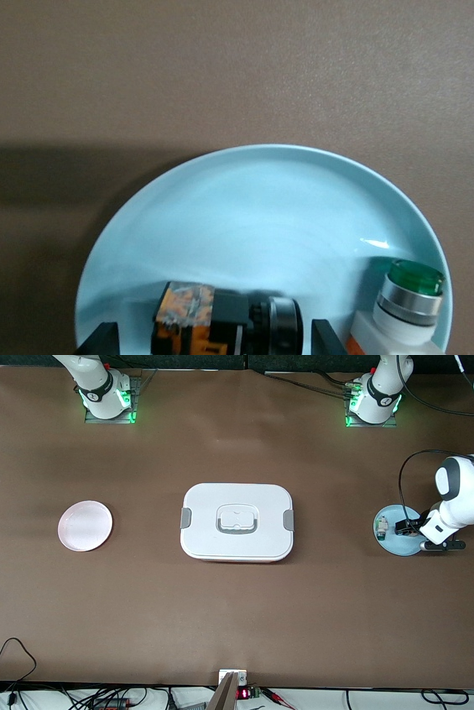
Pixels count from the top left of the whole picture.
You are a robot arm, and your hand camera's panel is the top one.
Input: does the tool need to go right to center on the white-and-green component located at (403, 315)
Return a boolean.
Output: true
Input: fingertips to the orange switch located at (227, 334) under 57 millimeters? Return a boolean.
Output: true
